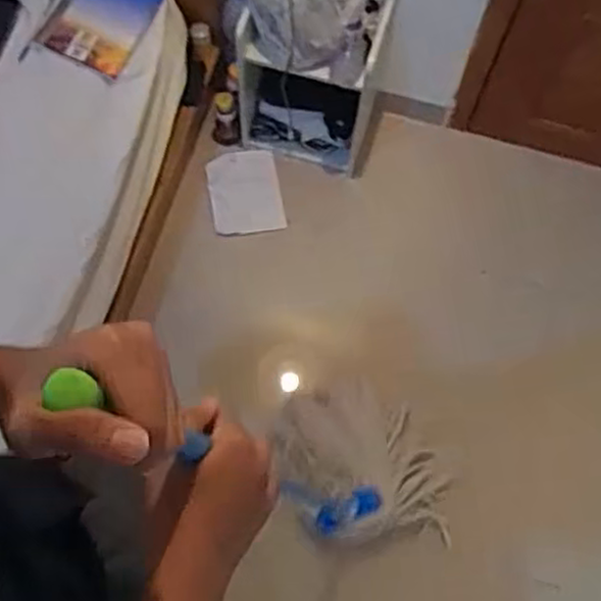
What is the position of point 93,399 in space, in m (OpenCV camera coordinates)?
(-0.096, 0.046, 0.350)

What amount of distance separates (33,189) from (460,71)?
0.993 meters

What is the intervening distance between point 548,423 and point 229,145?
1.123m

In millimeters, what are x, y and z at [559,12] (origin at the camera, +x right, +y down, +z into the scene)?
(510, -566, 1477)

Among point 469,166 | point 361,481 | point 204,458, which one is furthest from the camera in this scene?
point 469,166

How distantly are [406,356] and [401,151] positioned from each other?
1.948ft

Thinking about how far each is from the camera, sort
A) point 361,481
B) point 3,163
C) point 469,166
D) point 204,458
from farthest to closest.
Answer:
point 469,166 > point 361,481 > point 3,163 > point 204,458

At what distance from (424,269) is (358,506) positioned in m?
0.885

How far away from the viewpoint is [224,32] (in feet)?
5.184

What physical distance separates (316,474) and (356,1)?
90.5cm

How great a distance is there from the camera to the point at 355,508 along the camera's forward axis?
55.45 inches

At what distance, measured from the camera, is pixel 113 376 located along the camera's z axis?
1.169ft

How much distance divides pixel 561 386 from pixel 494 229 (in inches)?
18.13

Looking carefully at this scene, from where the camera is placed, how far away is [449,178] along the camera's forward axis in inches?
77.54

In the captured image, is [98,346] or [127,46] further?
[127,46]

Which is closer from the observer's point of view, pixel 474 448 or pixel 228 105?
pixel 228 105

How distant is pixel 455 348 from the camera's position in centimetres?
213.4

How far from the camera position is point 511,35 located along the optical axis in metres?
1.575

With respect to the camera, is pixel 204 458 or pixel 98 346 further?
pixel 204 458

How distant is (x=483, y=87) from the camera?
1.727 metres

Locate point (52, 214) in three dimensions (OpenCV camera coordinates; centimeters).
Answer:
(-41.7, -14.4, 127.0)

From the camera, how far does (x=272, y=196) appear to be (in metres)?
1.737

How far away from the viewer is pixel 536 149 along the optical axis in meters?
1.823
